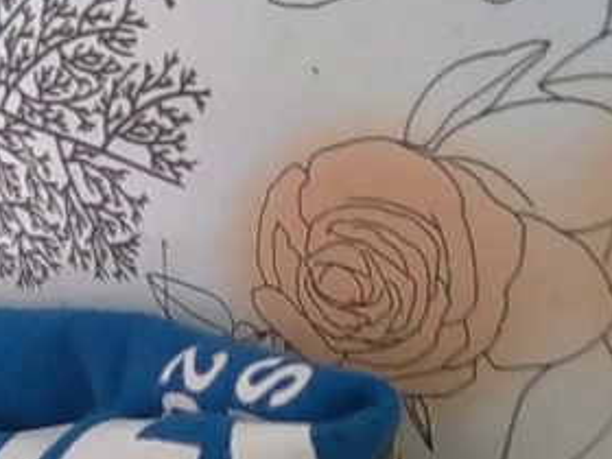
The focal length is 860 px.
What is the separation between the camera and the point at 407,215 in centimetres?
8.3

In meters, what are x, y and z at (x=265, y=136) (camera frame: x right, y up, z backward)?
(-0.004, 0.009, -0.088)

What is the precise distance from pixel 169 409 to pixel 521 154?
43 millimetres

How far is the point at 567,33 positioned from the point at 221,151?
3.5 cm

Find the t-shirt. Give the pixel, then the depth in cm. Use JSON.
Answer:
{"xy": [9, 451], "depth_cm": 8.9}

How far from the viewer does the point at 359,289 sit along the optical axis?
0.087 m

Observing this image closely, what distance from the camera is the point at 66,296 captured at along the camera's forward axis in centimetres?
10.6

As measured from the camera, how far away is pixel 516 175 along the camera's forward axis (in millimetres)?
78

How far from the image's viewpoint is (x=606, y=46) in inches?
2.88

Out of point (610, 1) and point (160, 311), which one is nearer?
point (610, 1)

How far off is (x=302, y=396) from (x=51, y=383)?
0.035m

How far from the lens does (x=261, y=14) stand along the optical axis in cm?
8.6

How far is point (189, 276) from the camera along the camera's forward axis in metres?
0.097

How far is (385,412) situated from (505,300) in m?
0.015

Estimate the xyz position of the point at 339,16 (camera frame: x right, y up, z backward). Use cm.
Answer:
(0.3, 1.9, -8.2)

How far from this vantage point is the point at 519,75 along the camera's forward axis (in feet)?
0.251

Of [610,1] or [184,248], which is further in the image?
[184,248]
